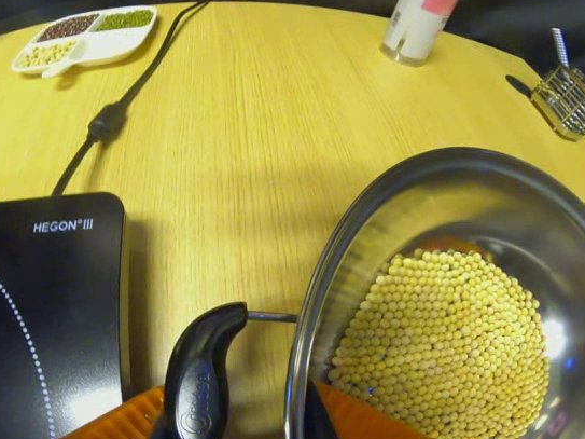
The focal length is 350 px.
Input: quick q: the point at column 479, row 167 farther from cam than the point at column 321, row 270?
1: Yes
2: No
Output: 1
Input: Based on this photo, what's the distance between the point at column 97, row 236 and the point at column 295, row 66?
1: 26 cm
2: 41 cm
Output: 1
Input: Let me check the distance from the point at column 321, row 270 to the point at column 121, row 383.
1: 9 cm
2: 6 cm
Output: 1
Input: Can you measure the point at column 479, row 167 to the point at column 18, row 342?
1: 25 cm
2: 16 cm
3: 39 cm
Output: 1
Input: From where this photo was taken, how far away is the point at column 274, row 379?
1: 8 cm
2: 36 cm
3: 17 cm
Output: 3
Input: Compare the depth of the point at column 295, row 66 and the point at column 121, row 383. Which is farther?
1: the point at column 295, row 66
2: the point at column 121, row 383
Output: 1
Input: Estimate how far from the lens the point at column 97, row 236 is.
1: 27 cm
2: 52 cm
3: 14 cm
4: 100 cm
Output: 3
